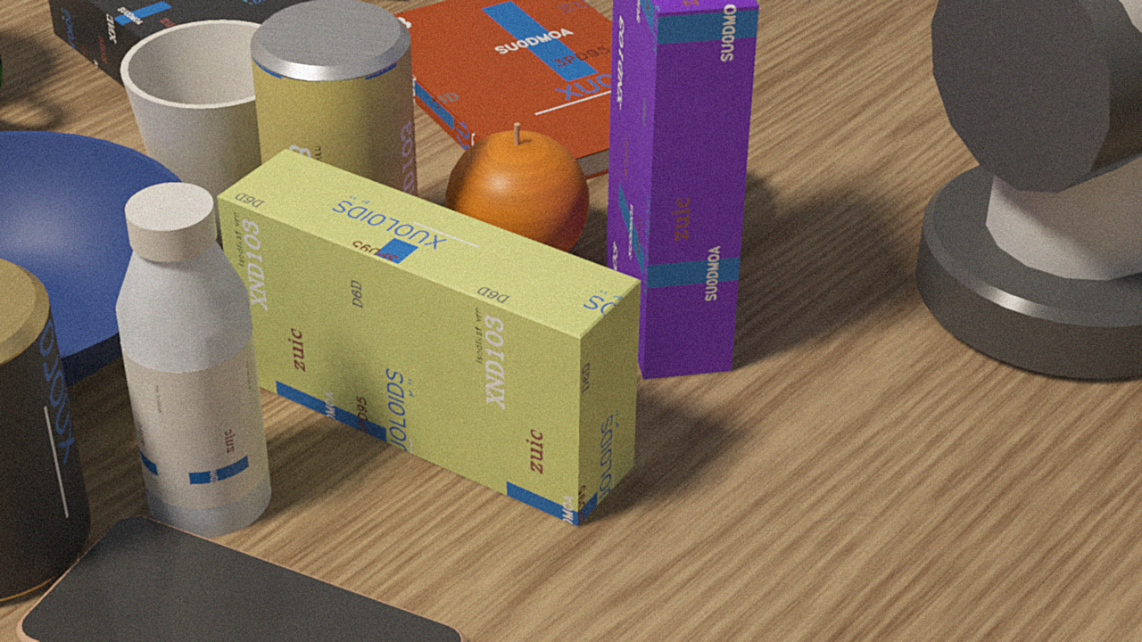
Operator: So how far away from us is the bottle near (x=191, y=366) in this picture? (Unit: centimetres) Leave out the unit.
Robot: 67.4
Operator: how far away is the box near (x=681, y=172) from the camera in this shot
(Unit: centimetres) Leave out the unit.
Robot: 74.1
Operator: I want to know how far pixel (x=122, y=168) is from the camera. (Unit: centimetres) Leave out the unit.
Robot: 85.2
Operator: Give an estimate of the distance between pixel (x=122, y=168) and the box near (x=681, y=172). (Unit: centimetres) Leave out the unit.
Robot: 26.7
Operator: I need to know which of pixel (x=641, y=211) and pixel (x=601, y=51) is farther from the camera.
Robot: pixel (x=601, y=51)
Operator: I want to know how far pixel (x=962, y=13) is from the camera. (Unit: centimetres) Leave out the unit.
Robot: 76.8
